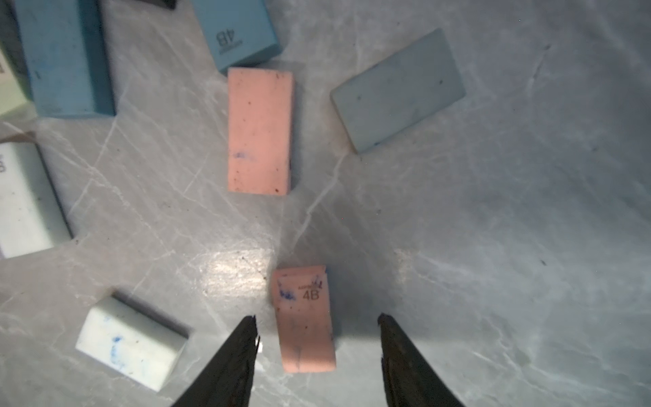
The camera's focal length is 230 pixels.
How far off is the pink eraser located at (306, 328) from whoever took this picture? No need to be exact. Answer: about 10 cm
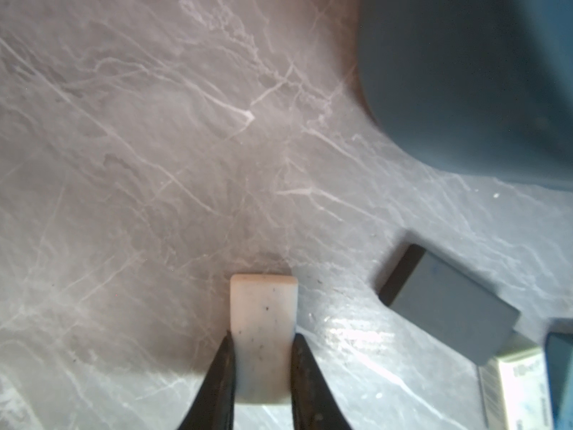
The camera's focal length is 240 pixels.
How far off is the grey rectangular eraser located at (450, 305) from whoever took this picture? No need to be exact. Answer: about 9 cm
